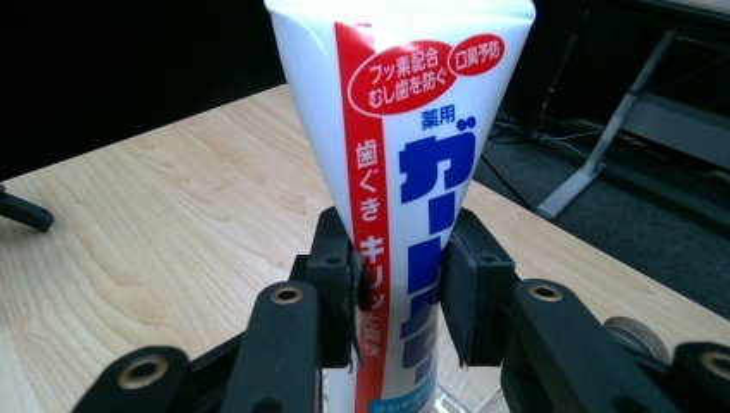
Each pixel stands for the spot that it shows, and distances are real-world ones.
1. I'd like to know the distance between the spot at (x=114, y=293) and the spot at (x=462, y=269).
approx. 32 cm
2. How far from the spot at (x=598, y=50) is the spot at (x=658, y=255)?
approx. 93 cm
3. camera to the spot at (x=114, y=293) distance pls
approx. 30 cm
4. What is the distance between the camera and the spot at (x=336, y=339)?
approx. 8 cm
